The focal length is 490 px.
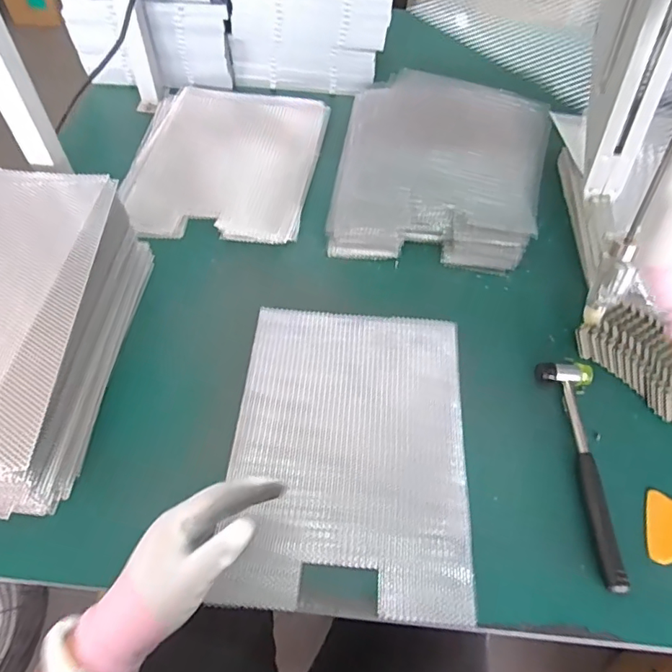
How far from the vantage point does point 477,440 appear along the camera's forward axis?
55.9cm

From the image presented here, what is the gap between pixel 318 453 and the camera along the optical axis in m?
0.531

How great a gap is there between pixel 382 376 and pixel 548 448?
198mm

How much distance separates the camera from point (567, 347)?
24.38 inches

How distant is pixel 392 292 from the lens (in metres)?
0.655

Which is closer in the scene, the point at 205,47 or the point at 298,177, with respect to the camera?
the point at 298,177

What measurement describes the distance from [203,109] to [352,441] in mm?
620

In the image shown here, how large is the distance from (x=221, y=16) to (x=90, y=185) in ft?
1.388

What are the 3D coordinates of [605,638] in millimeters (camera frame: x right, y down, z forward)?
(241, 271, 440)

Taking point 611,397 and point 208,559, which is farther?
point 611,397

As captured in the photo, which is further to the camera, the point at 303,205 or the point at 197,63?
the point at 197,63

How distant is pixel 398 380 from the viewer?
1.897 feet

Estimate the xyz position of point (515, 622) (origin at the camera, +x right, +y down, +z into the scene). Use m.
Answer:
(0.169, 0.269, 0.462)

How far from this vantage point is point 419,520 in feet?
1.627

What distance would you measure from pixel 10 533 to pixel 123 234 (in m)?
0.373

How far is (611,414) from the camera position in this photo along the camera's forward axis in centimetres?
57.5

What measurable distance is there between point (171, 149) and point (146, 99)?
0.524 feet

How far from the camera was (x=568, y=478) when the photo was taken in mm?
523

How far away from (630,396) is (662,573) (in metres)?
0.198

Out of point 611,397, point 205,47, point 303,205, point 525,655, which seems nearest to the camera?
point 611,397

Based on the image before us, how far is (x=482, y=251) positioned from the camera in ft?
2.169

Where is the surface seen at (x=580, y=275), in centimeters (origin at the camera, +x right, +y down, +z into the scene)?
(33.6, -8.4, 67.8)

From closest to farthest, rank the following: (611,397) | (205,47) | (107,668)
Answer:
(107,668) < (611,397) < (205,47)
